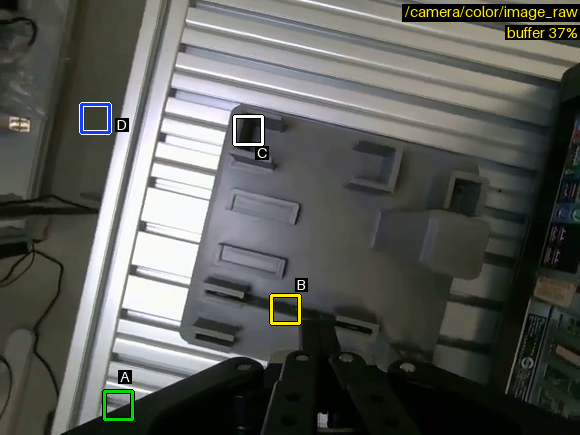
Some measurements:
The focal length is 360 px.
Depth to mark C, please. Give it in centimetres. About 29.1 cm from the camera.
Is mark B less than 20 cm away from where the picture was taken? No.
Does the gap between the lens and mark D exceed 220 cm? No.
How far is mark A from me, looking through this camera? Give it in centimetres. Roughly 31.7 cm from the viewpoint.
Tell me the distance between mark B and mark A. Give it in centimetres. Approximately 17.8 cm.
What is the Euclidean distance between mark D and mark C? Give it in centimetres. 106.2 cm
